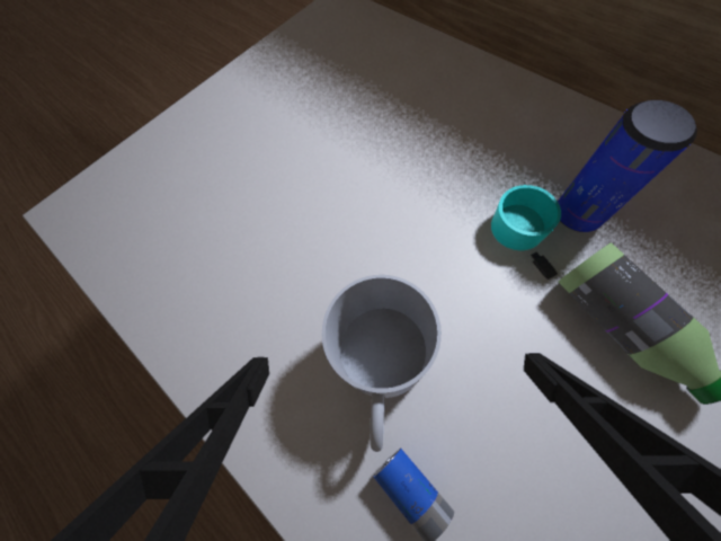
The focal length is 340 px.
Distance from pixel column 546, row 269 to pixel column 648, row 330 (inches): 4.0
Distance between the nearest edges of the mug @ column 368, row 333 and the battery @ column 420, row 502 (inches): 0.5
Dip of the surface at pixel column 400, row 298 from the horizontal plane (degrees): 89
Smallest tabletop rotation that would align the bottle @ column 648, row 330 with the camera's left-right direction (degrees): 58
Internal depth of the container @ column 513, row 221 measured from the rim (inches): 1.2
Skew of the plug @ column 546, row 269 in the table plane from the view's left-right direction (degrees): 63
